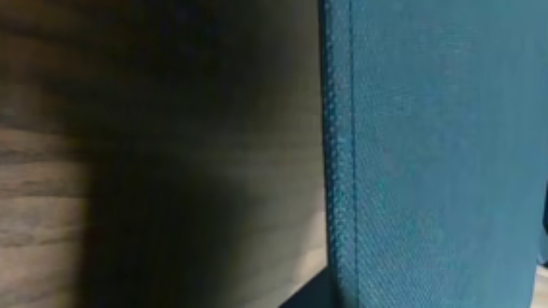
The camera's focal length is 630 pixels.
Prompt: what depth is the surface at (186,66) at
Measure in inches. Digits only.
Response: 5.3

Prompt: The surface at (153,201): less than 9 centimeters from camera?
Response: No.

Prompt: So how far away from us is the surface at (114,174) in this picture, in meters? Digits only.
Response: 0.124

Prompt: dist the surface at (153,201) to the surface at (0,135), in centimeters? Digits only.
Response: 5.4

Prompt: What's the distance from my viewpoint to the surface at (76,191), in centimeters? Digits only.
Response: 11.3

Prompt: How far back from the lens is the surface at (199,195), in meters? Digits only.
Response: 0.167

